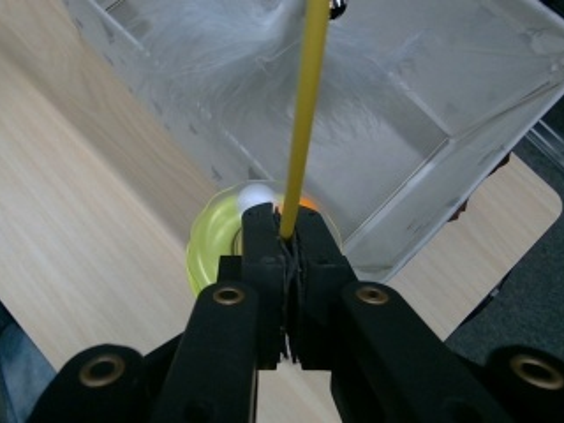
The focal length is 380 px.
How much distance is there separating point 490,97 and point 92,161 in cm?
46.8

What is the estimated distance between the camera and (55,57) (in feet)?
1.585

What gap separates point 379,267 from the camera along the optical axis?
31.1 centimetres

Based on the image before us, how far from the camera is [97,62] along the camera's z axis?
48.8 centimetres

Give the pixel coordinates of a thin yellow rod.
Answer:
(307, 113)

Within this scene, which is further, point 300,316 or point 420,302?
point 420,302

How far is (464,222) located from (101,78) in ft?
1.655

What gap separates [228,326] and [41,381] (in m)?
0.489

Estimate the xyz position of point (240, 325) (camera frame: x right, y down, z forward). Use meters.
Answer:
(-0.007, 0.019, 0.064)

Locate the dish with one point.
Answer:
(212,252)

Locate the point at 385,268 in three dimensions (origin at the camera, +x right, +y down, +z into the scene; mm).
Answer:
(76, 43, 294)

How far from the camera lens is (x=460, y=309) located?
1.586 ft

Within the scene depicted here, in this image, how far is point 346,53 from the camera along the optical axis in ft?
1.721

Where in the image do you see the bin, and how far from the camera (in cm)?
[436,133], 51.7 cm

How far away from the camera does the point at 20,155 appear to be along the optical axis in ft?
1.491

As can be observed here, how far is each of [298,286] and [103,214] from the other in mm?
433

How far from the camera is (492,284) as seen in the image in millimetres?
493

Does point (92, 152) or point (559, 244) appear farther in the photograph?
point (559, 244)

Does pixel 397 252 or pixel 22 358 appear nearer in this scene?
pixel 397 252

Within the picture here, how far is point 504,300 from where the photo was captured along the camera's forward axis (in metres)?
1.171
